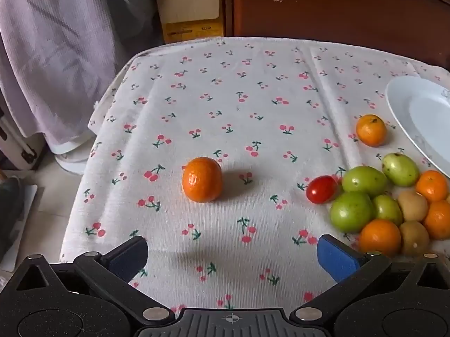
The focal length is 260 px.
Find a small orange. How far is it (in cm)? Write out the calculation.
Position in the image: (202, 178)
Edges: (202, 157), (202, 202)
Span in pixels = 202 − 157 = 45 px
True span ≈ 3.2 cm
Distance from the camera = focal length × true span / span in pixels = 260 × 3.2 / 45 = 18.5 cm
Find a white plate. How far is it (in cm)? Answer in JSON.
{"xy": [439, 122], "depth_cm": 25.2}
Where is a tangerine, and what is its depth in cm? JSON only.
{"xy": [371, 128], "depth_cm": 21.7}
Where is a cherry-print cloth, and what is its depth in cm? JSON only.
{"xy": [274, 109], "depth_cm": 25.9}
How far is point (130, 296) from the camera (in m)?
0.07
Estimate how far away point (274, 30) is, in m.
0.35
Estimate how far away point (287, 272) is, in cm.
16.0
